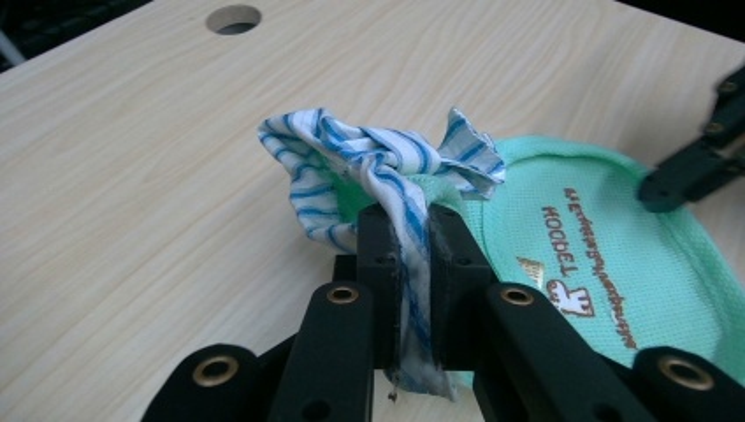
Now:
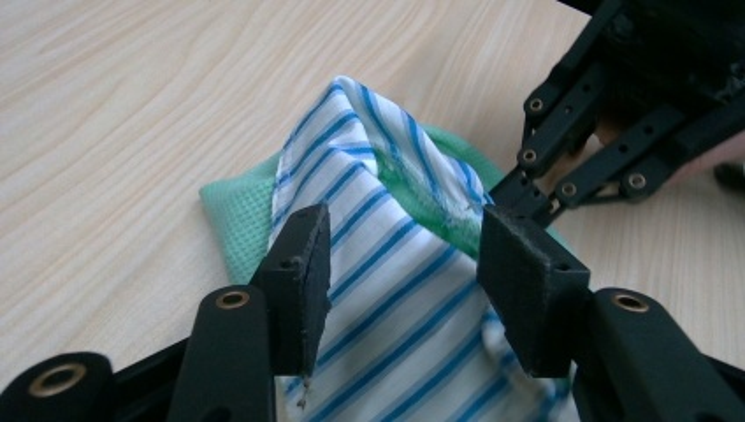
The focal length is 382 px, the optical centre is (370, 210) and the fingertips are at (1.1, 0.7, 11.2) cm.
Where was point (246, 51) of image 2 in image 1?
[404, 92]
